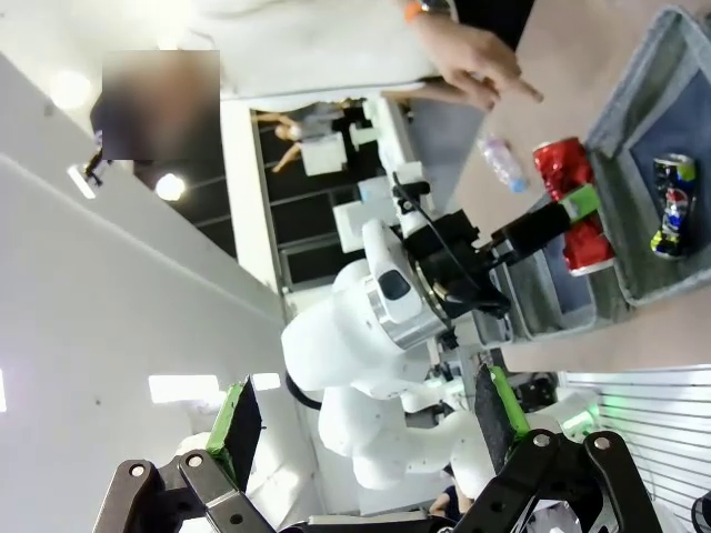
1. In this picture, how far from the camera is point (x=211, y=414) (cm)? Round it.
I'd estimate 300 centimeters.
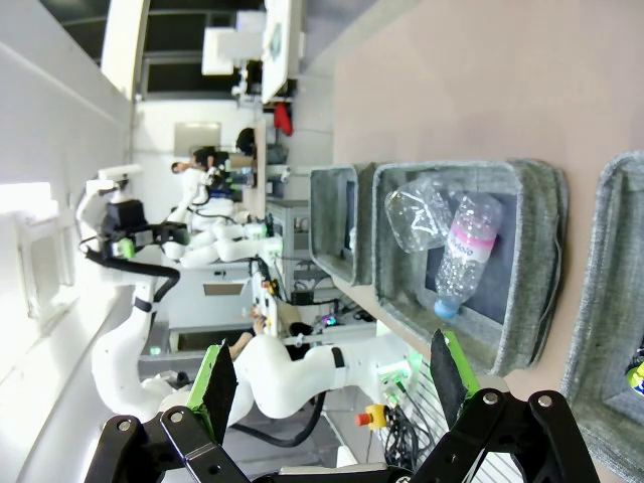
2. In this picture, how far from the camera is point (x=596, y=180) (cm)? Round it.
I'd estimate 27 centimeters.
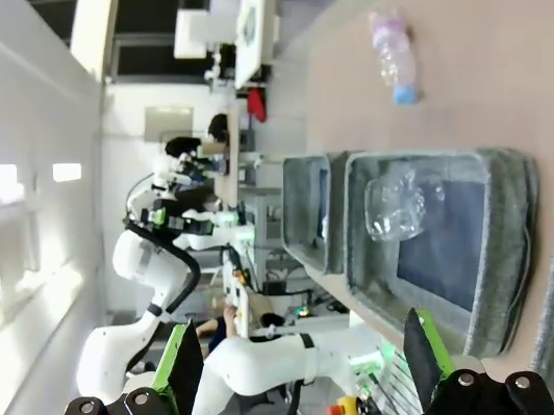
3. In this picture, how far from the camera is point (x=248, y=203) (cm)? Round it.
I'd estimate 243 centimeters.
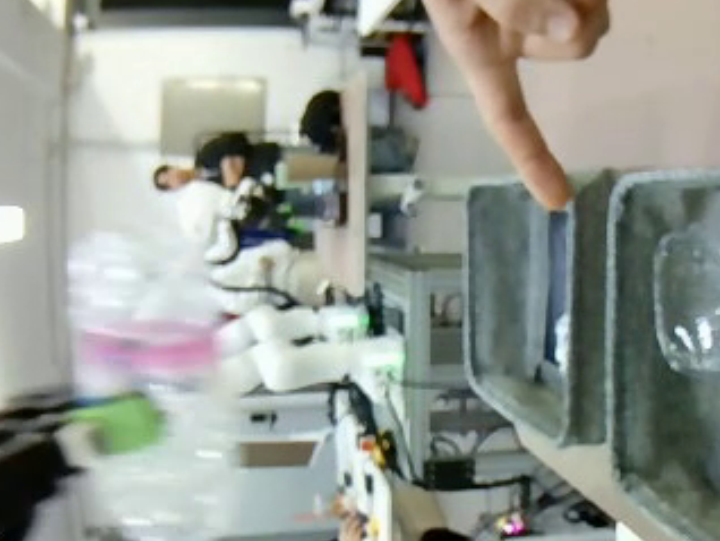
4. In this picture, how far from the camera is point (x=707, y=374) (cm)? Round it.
I'd estimate 53 centimeters.
